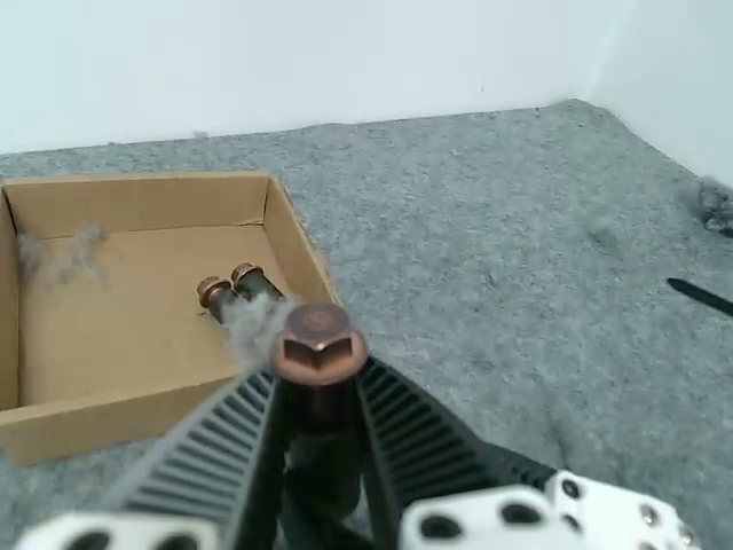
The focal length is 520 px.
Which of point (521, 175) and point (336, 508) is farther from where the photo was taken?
point (521, 175)

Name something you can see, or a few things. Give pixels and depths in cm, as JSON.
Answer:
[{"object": "bolt", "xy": [318, 342], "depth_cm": 11.8}]

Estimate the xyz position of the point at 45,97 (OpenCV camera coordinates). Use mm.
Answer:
(-278, -158, 450)

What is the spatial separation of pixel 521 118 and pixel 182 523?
70.3 centimetres

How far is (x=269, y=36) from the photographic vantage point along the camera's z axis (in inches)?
19.99

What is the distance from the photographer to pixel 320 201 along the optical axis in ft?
1.655

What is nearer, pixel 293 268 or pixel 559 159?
pixel 293 268

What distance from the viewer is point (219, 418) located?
101 millimetres

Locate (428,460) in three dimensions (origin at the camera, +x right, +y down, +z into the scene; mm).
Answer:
(11, 32, 91)

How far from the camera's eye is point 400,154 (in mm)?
587

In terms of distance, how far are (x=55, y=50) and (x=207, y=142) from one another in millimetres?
153

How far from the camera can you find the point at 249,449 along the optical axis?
94mm

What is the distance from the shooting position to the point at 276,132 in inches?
22.76

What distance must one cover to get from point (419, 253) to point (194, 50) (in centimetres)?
28.2

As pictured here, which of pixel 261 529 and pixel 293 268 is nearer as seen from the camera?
pixel 261 529

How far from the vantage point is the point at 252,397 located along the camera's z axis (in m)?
0.110

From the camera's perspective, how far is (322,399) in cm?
12.0

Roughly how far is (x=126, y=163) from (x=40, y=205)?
0.134m
